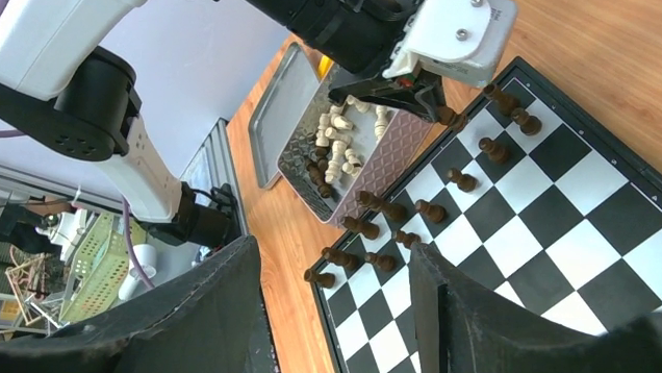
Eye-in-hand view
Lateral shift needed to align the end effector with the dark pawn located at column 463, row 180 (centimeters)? Right: 10.2 centimeters
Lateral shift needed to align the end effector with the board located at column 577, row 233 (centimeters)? Right: 16.2 centimeters
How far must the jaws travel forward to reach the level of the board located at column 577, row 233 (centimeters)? About 9.4 centimeters
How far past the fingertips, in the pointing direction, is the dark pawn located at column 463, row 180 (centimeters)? About 17.1 centimeters
